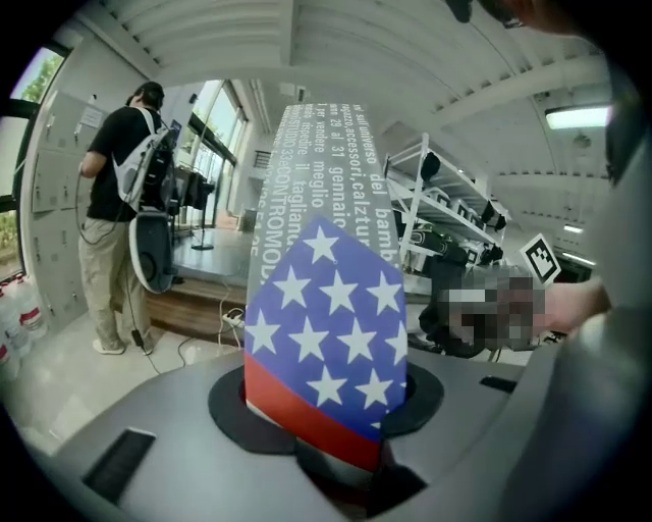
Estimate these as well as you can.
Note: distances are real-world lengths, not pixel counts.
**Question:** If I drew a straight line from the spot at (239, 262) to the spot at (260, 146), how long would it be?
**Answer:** roughly 688.9 centimetres

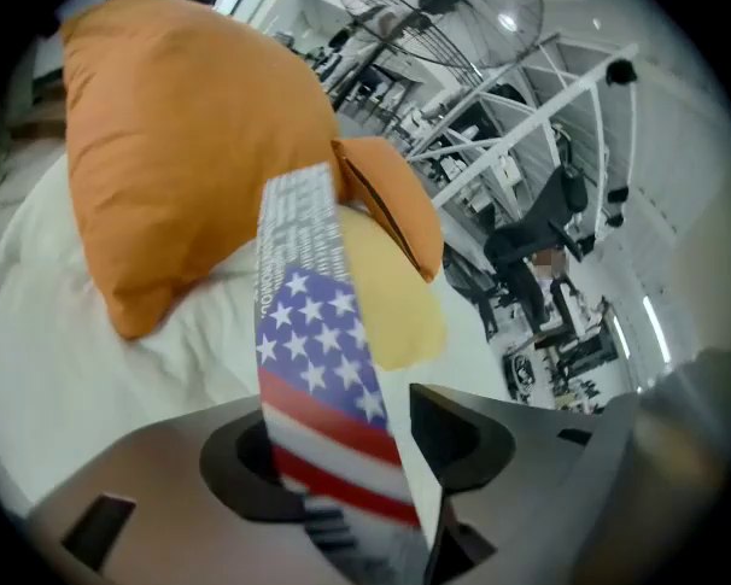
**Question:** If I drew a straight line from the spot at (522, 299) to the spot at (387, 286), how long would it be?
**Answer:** roughly 85.9 centimetres

